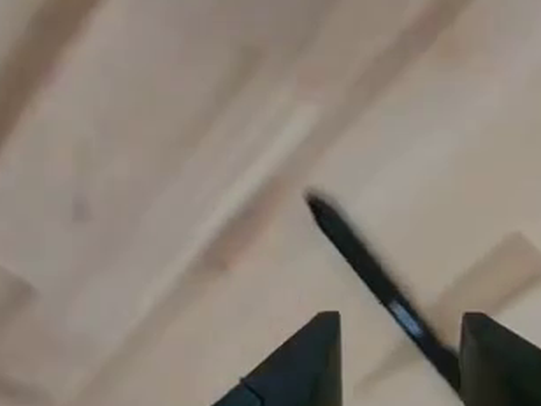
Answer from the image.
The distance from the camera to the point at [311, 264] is 10.0 inches.
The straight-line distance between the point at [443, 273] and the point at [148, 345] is 5.7 inches.
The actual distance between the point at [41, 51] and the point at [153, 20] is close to 1.8 inches.
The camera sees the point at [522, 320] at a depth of 9.9 inches.
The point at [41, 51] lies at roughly 9.2 inches from the camera.
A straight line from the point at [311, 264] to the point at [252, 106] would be 2.9 inches long.
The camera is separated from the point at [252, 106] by 9.1 inches.
